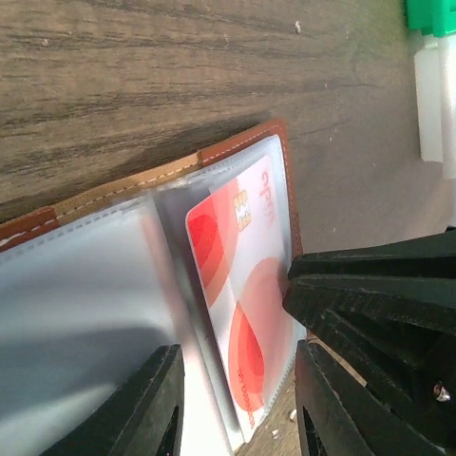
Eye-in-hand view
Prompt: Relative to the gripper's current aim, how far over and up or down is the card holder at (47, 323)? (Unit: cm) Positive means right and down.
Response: -4.0, -2.2

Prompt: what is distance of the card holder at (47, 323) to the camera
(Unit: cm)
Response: 7.6

